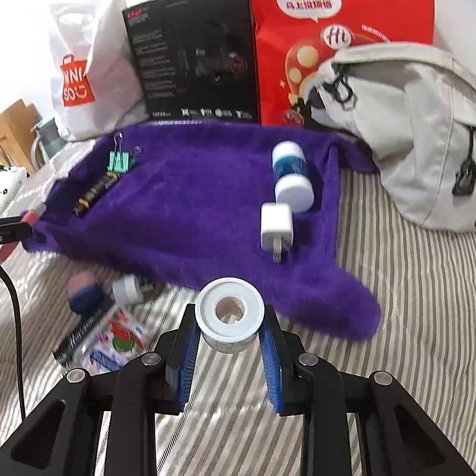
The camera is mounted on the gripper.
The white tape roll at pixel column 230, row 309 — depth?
10.9 cm
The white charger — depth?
20.0 cm
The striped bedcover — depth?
12.8 cm
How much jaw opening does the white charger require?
2.5 cm
